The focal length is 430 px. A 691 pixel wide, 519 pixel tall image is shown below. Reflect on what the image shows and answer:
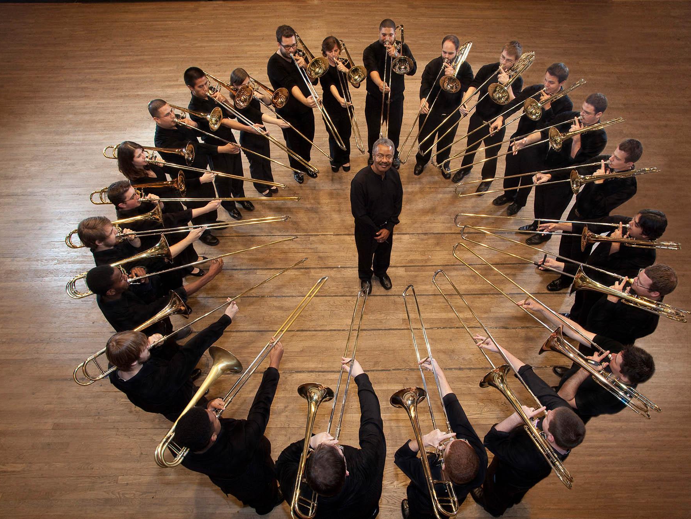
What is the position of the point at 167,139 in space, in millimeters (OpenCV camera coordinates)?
(-1762, -1184, 4299)

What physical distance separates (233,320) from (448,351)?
2.21 metres

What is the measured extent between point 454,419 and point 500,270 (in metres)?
2.25

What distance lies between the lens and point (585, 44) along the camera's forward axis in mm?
7300

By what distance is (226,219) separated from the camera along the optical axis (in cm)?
532

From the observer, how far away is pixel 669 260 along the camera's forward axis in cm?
475

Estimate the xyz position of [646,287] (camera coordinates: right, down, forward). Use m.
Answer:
(2.24, 0.21, 3.08)

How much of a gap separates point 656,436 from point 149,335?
4.56 metres

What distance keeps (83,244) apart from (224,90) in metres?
4.22

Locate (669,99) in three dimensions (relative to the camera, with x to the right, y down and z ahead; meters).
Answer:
(5.06, -2.50, 6.46)

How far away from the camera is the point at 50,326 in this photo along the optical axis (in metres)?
4.60

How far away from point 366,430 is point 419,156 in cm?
372

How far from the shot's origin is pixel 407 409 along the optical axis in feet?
10.4

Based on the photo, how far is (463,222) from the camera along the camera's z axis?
519cm

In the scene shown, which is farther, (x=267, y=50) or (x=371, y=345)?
(x=267, y=50)

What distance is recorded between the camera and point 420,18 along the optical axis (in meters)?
7.72

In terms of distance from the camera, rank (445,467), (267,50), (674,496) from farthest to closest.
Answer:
(267,50), (674,496), (445,467)

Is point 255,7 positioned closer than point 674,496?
No

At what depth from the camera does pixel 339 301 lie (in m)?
4.56

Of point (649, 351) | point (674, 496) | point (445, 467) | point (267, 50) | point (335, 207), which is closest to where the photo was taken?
point (445, 467)

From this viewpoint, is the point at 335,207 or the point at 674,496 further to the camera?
the point at 335,207

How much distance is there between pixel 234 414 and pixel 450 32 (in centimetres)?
705

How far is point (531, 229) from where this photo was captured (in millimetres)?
5015
